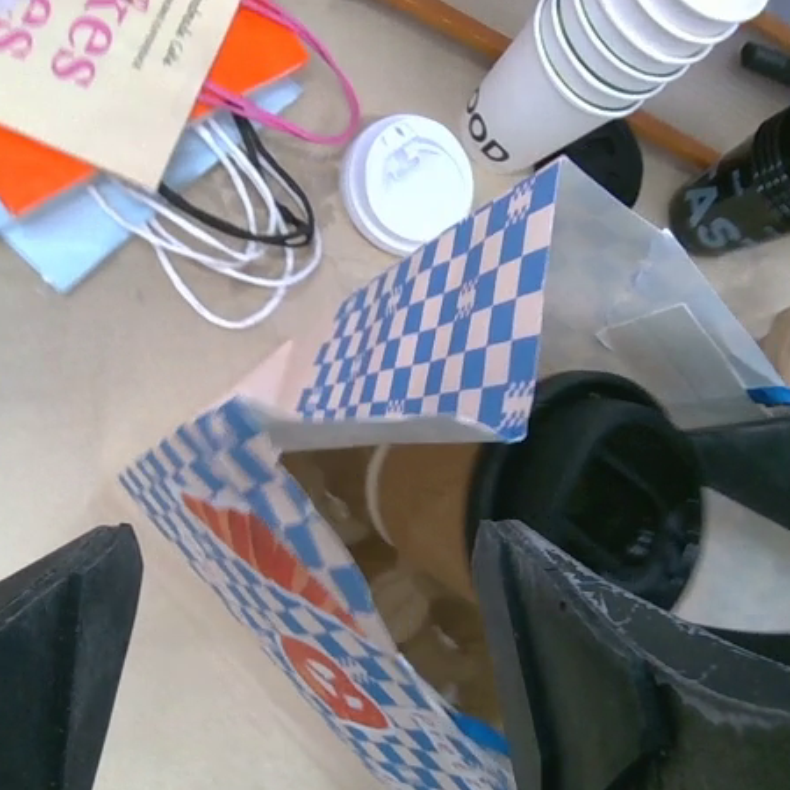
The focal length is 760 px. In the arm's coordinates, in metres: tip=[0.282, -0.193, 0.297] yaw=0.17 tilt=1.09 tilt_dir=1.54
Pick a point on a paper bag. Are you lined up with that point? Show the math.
Paper bag: pixel (588, 299)
Spot straight below the gripper: (142, 566)
Error right in the picture ≈ 0.108 m
Error up in the picture ≈ 0.082 m
Picture right, in the arm's axes = (cos(yaw), sin(yaw)) = (cos(0.17), sin(0.17)) = (0.986, 0.169)
Picture up, in the arm's axes = (-sin(yaw), cos(yaw)) = (-0.169, 0.986)
Move = error right × picture right + error up × picture up = 0.108 × (0.986, 0.169) + 0.082 × (-0.169, 0.986) = (0.093, 0.099) m
Goal = tip + move = (0.282, -0.193) + (0.093, 0.099) = (0.375, -0.094) m
Length of the move = √(0.093² + 0.099²) = 0.136 m
Lined up (within 0.02 m)? 0.136 ≥ 0.02, so no
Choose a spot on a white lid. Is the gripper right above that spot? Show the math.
White lid: pixel (408, 174)
Spot straight below the gripper: (142, 566)
Error right in the picture ≈ 0.143 m
Error up in the picture ≈ 0.244 m
Picture right, in the arm's axes = (cos(yaw), sin(yaw)) = (cos(0.17), sin(0.17)) = (0.986, 0.169)
Picture up, in the arm's axes = (-sin(yaw), cos(yaw)) = (-0.169, 0.986)
Move = error right × picture right + error up × picture up = 0.143 × (0.986, 0.169) + 0.244 × (-0.169, 0.986) = (0.100, 0.265) m
Goal = tip + move = (0.282, -0.193) + (0.100, 0.265) = (0.382, 0.072) m
Length of the move = √(0.100² + 0.265²) = 0.283 m
Lined up (within 0.02 m)? 0.283 ≥ 0.02, so no
